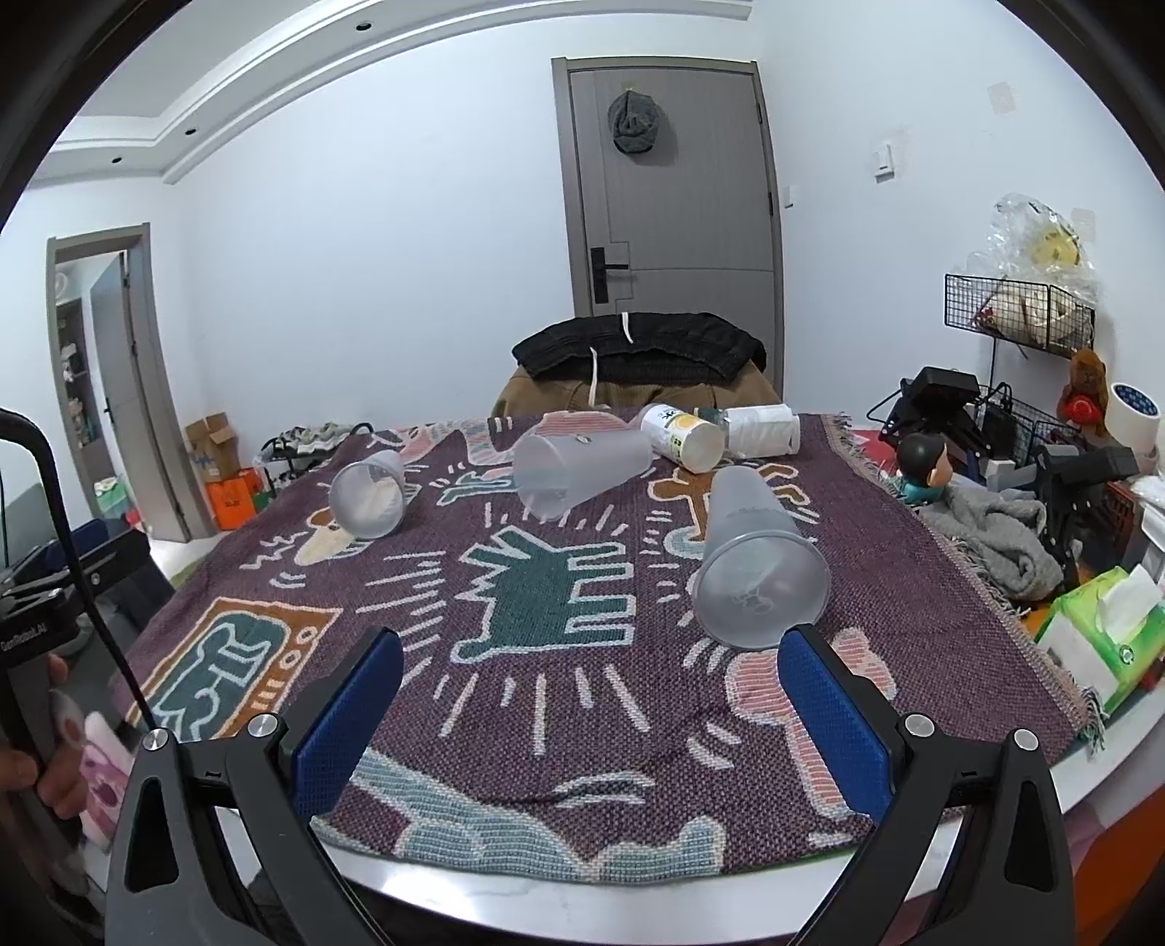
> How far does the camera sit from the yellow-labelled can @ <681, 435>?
About 19.5 in.
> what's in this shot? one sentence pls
A gripper with blue pads faces a table covered by a purple patterned cloth, with translucent plastic cups and a couple of containers lying on their sides.
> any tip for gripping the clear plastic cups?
Grip gently, thin plastic may crush.
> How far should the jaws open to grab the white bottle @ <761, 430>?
About 2.6 in.
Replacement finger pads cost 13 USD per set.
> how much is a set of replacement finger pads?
13 USD
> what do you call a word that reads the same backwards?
It's called a palindrome.
